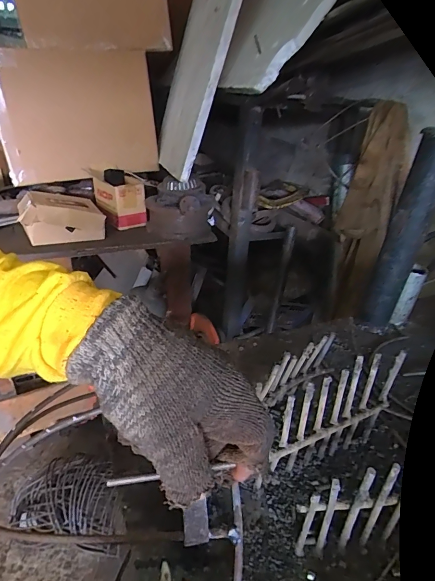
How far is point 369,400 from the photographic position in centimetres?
36.7

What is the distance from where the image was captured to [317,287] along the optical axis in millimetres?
1301

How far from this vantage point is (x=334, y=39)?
33.98 inches

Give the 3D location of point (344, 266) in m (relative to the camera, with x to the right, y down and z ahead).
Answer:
(0.400, -0.075, 1.141)

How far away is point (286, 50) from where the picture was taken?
0.863 metres

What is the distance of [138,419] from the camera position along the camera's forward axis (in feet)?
0.670

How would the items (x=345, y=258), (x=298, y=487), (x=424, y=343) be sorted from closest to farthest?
(x=298, y=487) → (x=424, y=343) → (x=345, y=258)

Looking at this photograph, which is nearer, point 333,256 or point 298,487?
point 298,487

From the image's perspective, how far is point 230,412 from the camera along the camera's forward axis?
22.5 cm

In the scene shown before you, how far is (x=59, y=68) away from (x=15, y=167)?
394 millimetres

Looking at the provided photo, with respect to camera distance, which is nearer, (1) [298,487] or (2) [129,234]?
(1) [298,487]

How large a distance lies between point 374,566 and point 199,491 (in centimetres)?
18.4

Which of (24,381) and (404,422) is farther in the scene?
(24,381)

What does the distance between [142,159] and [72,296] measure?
4.376 feet

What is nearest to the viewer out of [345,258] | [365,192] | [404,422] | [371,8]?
[404,422]

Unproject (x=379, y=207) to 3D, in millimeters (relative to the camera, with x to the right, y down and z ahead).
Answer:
(424, -216, 948)

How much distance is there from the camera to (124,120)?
138.0 centimetres

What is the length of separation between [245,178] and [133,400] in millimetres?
946

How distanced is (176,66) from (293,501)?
1408 mm

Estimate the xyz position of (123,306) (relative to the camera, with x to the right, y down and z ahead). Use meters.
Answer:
(-0.057, 0.010, 0.220)

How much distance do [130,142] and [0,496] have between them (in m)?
1.314

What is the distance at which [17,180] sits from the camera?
4.167ft

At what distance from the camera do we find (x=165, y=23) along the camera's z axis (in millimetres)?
1241
